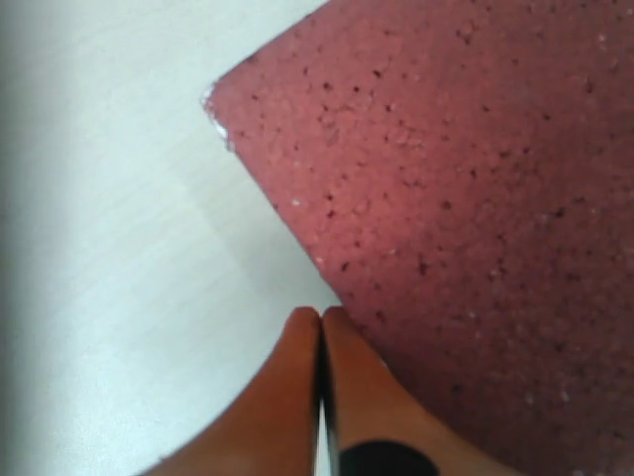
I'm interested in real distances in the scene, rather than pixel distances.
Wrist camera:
[INFO] the spot at (139,273) / the spot at (222,290) distance: 2.6 centimetres
[INFO] distance from camera to the spot at (535,272): 10.4 centimetres
[INFO] the spot at (444,71) range from camera: 10.9 centimetres
[INFO] the spot at (234,29) to the spot at (516,176) dist: 9.8 centimetres
